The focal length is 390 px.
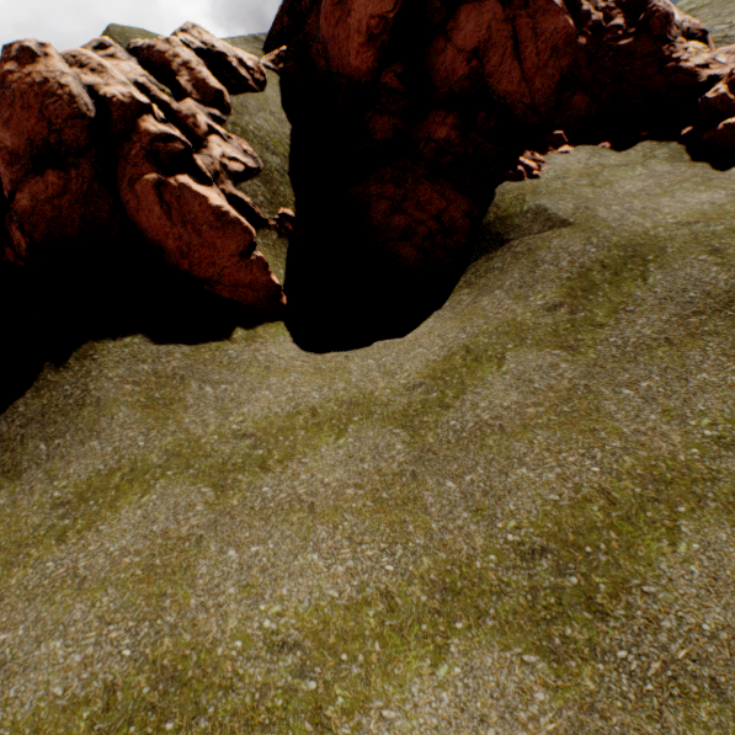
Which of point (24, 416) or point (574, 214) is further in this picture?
point (574, 214)

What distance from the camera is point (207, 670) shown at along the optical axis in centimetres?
429

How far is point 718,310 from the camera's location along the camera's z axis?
625 cm

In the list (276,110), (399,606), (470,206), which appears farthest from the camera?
(276,110)

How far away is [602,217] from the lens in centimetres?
810

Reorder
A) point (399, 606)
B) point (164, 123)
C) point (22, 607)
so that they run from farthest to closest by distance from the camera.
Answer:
point (164, 123) → point (22, 607) → point (399, 606)

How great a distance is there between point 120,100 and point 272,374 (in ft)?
20.1

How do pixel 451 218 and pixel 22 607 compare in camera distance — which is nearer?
pixel 22 607

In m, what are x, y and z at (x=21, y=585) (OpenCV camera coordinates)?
(-4.65, 2.92, 5.29)

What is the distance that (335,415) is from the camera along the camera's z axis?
6.87m

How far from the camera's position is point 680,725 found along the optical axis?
3.74 meters

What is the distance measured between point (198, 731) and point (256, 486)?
269 cm

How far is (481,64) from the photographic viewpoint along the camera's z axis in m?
10.1

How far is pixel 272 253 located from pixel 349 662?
837cm

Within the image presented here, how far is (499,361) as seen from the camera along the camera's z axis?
6902 millimetres

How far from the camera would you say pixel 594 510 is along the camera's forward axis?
4.99 metres

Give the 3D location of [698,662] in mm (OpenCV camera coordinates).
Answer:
(3218, 2872, 3952)

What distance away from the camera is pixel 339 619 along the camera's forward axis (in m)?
4.61

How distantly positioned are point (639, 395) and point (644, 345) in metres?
0.97

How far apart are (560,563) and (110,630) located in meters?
5.37

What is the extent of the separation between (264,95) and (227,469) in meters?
11.0

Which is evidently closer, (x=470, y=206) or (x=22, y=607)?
(x=22, y=607)

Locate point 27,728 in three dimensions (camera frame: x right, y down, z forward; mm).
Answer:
(-3542, 3753, 4140)
